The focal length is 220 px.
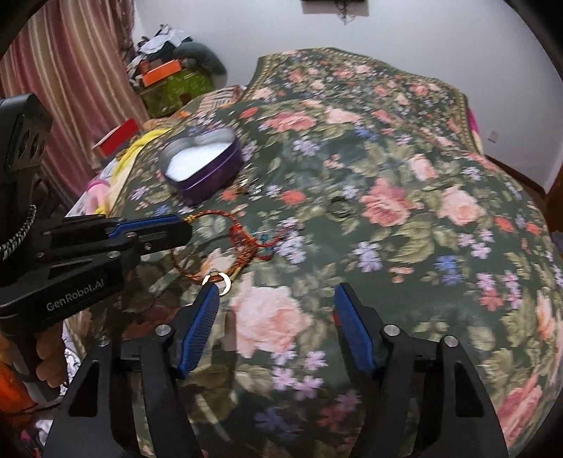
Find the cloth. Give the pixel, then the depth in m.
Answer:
(211,247), 0.178 m

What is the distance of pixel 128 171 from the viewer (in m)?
0.336

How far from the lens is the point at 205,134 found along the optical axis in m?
0.238

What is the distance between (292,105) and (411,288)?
28.0 centimetres

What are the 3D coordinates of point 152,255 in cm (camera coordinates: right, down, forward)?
(-11.0, 2.1, 17.4)

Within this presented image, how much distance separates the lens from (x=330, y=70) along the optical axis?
0.544m

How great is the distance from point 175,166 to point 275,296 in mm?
181

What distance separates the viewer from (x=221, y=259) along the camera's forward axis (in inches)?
6.65

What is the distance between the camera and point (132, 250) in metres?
0.097

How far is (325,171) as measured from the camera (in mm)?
206

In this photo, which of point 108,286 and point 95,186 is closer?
point 108,286

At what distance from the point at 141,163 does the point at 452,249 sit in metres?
0.393

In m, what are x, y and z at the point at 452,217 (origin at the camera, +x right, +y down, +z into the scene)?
(0.140, -0.012, 0.129)

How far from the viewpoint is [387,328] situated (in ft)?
0.236

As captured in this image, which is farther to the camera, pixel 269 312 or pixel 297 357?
pixel 269 312

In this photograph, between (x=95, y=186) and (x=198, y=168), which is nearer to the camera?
(x=198, y=168)

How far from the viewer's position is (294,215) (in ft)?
0.621

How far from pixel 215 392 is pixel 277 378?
0.124 feet
